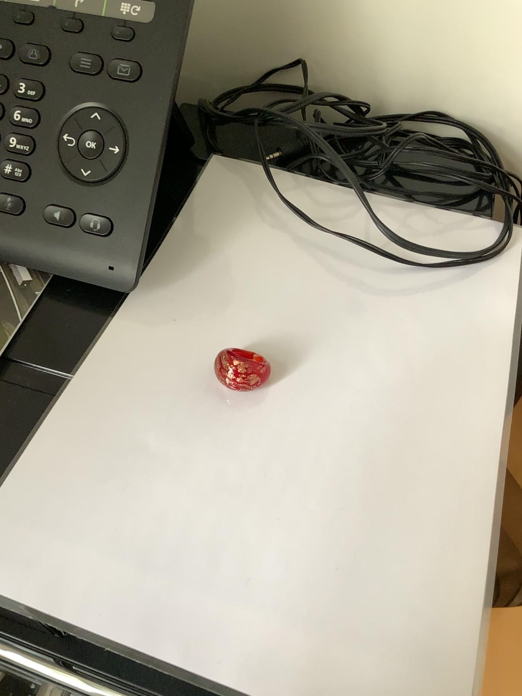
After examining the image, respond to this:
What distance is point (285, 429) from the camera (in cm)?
28

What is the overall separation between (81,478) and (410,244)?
230 millimetres

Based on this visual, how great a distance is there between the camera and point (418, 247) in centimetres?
36

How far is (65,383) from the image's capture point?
301 mm

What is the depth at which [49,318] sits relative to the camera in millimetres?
324

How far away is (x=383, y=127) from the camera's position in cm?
42

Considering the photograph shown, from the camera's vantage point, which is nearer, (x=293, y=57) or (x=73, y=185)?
(x=73, y=185)

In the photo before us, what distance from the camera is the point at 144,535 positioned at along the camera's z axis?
0.82 ft

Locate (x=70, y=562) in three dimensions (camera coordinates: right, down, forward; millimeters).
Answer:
(-79, 92, 243)

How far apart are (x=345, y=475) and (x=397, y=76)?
0.31 meters

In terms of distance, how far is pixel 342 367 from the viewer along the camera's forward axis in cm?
30

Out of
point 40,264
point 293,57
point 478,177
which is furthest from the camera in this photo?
point 293,57

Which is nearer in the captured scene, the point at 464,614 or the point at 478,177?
the point at 464,614

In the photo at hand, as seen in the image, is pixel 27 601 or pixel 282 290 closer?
pixel 27 601

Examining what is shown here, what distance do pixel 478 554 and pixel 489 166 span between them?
279 mm

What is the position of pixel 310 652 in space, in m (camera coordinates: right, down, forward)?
(0.02, 0.12, 0.23)

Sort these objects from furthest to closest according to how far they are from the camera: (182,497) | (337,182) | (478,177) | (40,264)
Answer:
(478,177) > (337,182) > (40,264) > (182,497)

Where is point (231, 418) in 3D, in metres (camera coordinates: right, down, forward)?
(-0.01, 0.04, 0.28)

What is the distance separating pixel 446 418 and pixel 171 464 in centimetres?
13

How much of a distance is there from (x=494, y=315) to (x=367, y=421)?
103 millimetres

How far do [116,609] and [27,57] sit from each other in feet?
0.90

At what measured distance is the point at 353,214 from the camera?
1.24 ft

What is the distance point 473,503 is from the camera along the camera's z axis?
26 centimetres
